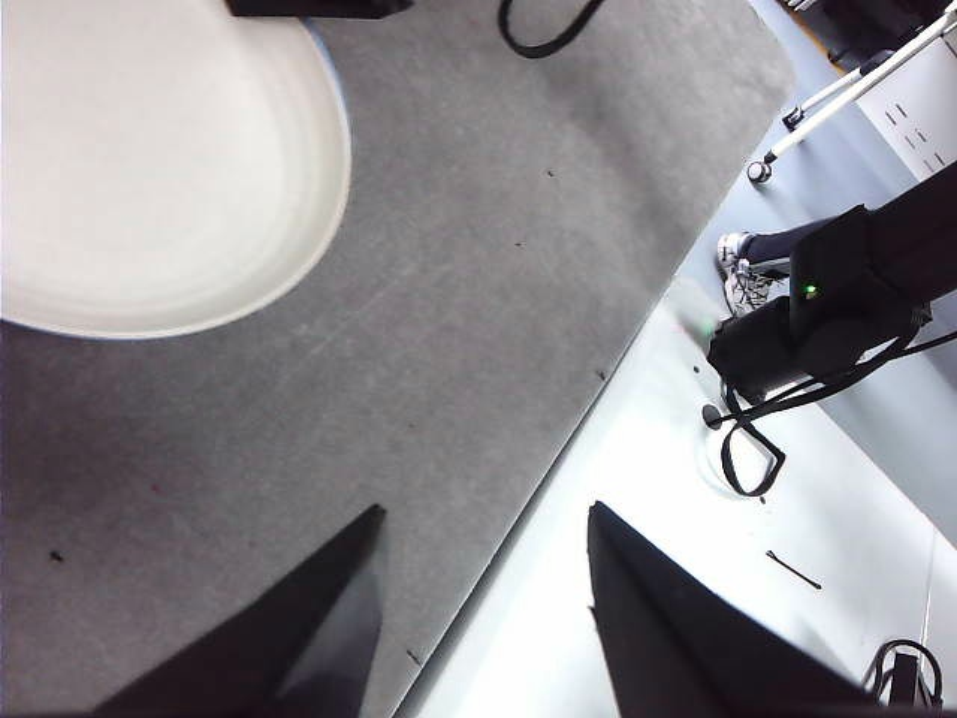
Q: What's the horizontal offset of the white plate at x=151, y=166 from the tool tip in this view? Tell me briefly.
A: Probably 5.8 inches to the left.
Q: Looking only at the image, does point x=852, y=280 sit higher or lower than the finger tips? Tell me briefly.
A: In the image, point x=852, y=280 appears higher than the finger tips.
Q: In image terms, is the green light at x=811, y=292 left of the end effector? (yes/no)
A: No.
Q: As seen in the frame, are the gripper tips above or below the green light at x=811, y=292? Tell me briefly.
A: The gripper tips appear below the green light at x=811, y=292 in the frame.
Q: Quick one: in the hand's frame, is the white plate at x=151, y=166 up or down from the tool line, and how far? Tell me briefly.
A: Jog 1.8 inches up.
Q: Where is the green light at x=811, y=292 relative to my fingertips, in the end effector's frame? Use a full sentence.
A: Go 8.8 inches to the right, 2.0 inches down and 14.1 inches forward.
